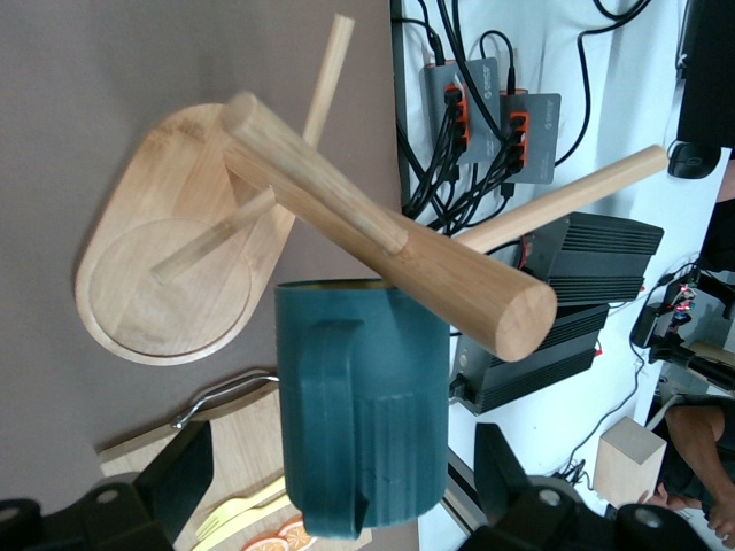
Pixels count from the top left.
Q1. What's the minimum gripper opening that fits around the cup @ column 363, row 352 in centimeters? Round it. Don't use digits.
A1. six centimetres

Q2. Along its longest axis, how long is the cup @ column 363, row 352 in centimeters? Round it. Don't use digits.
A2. nine centimetres

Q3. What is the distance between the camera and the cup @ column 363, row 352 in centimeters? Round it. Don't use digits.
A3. sixteen centimetres

